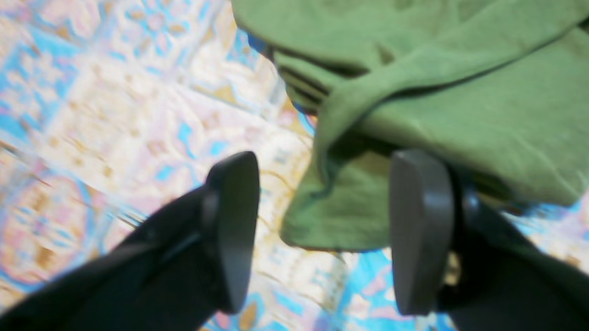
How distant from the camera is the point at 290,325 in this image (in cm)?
21.3

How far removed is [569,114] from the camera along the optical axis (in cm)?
15.9

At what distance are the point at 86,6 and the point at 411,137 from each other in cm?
32.7

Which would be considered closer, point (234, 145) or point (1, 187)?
point (234, 145)

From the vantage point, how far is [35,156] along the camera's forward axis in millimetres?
325

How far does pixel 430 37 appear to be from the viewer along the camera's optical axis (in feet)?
0.725

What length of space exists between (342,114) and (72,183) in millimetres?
228

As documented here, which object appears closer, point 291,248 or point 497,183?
point 497,183

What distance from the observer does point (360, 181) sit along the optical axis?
0.204 meters

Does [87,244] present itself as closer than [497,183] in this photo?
No

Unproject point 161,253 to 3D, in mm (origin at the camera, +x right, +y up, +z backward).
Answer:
(-26, -17, -76)

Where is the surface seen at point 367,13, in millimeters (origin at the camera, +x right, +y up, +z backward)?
(47, 95, -245)

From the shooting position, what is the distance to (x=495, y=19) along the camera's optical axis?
18.5 cm

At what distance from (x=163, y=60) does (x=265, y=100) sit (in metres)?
0.098

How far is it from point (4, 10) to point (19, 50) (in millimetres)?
61

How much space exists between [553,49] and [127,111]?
0.283 metres

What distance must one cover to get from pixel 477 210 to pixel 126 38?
0.327 metres

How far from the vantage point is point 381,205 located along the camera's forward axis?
20.0 cm

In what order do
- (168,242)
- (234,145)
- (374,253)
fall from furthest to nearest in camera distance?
(234,145) → (374,253) → (168,242)

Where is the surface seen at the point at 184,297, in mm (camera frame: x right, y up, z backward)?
(-24, -29, -83)

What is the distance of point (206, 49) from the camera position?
29.8 centimetres

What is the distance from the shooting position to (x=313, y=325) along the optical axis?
0.682 feet

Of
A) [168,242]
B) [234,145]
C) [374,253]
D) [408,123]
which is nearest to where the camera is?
[168,242]
